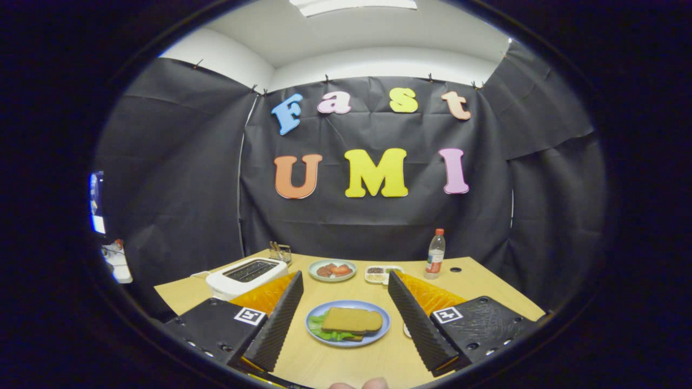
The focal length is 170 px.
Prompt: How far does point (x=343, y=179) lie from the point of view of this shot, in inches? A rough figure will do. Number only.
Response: 40

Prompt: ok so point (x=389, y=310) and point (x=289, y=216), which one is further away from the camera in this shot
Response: point (x=289, y=216)

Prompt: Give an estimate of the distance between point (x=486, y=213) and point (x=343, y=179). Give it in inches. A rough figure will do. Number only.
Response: 36

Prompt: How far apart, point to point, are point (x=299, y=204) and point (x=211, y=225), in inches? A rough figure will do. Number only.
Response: 24

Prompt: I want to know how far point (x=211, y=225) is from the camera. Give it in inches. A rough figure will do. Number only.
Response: 31

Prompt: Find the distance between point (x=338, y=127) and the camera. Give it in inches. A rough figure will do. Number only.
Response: 40

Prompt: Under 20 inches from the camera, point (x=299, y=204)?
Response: No

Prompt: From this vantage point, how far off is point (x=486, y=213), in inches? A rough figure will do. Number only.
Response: 31

